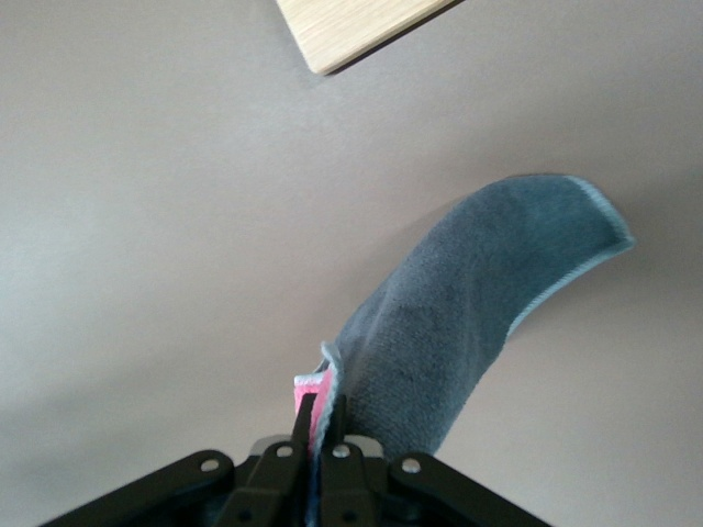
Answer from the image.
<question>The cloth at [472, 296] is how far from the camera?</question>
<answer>approximately 8.5 in</answer>
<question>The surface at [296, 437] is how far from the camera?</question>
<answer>approximately 5.0 in</answer>
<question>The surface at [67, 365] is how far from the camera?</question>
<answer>approximately 16.2 in</answer>
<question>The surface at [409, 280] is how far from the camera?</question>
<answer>approximately 7.7 in</answer>
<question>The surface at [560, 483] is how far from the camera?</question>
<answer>approximately 13.5 in</answer>
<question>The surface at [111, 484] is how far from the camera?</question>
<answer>approximately 17.9 in</answer>
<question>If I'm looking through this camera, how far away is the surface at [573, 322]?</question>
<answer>approximately 11.6 in</answer>
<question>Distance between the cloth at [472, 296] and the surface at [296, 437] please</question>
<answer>approximately 4.9 in</answer>
